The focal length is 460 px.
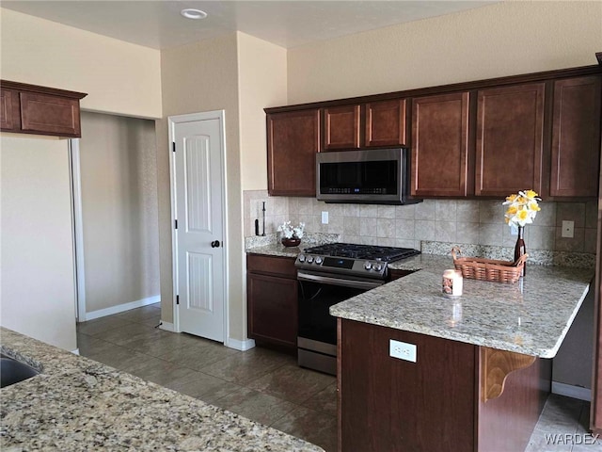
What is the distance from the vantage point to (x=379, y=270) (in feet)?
10.7

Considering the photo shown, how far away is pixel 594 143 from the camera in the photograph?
2.74 meters

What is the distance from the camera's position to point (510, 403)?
2.19 metres

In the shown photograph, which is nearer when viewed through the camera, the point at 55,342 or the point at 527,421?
the point at 527,421

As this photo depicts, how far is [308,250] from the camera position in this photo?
3768 mm

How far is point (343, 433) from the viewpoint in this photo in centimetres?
220

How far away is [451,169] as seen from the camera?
3.26 metres

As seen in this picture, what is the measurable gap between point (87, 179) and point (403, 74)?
11.4ft

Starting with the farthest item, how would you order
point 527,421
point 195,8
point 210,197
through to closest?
point 210,197, point 195,8, point 527,421

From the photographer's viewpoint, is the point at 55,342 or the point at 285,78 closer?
the point at 55,342

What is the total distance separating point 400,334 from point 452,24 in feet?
8.68

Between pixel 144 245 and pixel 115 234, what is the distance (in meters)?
0.40

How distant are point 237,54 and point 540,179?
8.53 feet

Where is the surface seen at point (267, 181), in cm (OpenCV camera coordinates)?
(-31, -42, 429)

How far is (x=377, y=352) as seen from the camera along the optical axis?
6.75 ft

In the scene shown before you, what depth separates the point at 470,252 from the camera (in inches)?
138

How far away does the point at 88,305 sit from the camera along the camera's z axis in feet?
16.7

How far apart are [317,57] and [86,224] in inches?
119

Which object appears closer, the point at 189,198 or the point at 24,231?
the point at 24,231

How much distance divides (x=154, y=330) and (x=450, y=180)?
3.25 m

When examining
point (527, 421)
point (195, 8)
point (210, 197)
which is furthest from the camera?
point (210, 197)

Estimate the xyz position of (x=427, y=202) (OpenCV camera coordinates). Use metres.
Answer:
(1.02, -0.19, 3.71)

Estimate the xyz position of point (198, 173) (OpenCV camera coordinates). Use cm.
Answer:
(-96, -49, 431)
